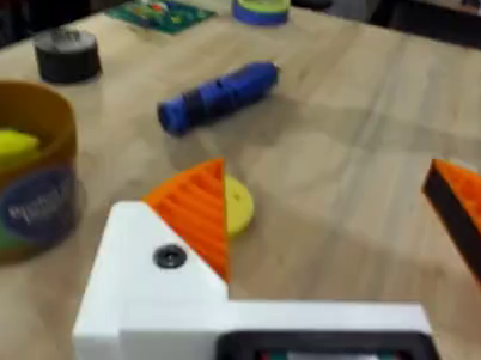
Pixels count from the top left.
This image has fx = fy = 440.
Would you mind estimating how wide the screwdriver at (219, 96) is?
The screwdriver at (219, 96) is roughly 2.0 inches across.
